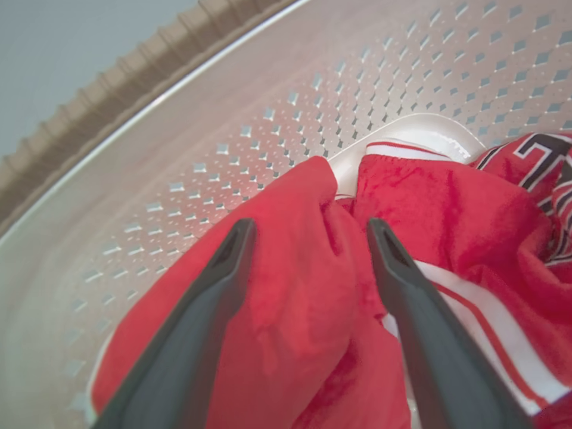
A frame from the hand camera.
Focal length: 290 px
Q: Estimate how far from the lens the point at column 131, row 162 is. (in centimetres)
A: 10.5
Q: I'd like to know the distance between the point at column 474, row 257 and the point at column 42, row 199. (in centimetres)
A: 17.9
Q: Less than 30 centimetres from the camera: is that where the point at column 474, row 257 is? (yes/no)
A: yes
